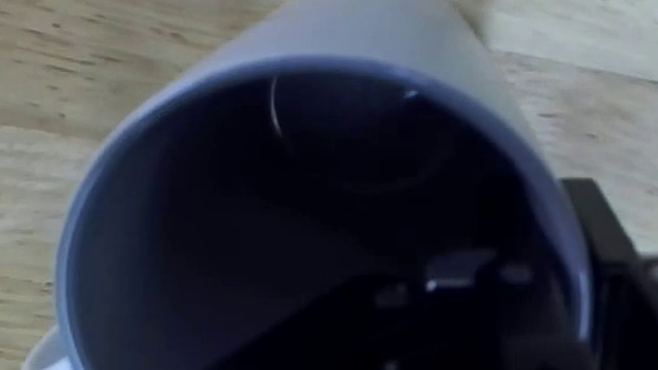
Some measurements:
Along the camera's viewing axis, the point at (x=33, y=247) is 0.287 m out.
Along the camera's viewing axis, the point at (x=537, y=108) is 0.261 m out.
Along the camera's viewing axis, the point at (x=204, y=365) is 0.184 m out.
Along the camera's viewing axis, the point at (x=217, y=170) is 0.231 m out.
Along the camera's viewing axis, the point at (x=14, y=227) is 0.285 m out.
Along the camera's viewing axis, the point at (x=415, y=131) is 0.263 m out.
